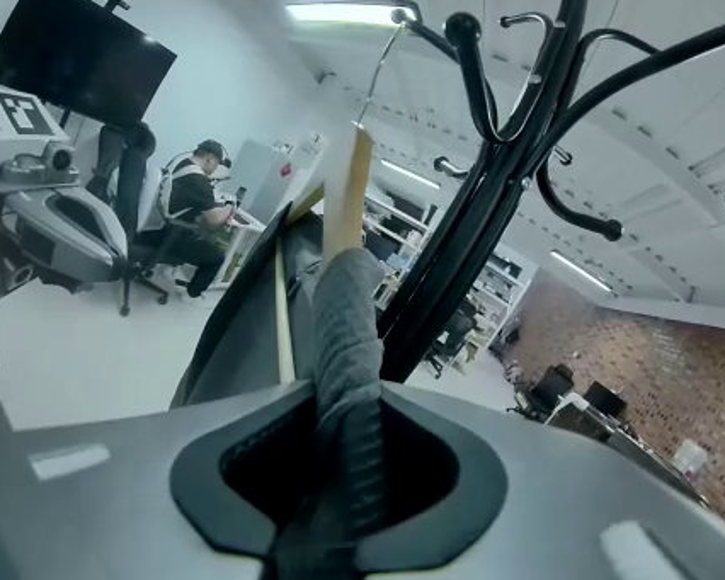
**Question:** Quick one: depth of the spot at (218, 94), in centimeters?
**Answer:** 199.9 cm

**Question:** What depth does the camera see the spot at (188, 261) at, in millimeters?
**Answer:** 1628 mm

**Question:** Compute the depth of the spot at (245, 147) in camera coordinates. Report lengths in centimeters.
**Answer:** 259.4 cm

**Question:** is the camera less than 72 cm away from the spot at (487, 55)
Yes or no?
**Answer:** no

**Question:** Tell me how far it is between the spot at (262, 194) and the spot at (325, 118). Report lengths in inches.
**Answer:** 67.7 in

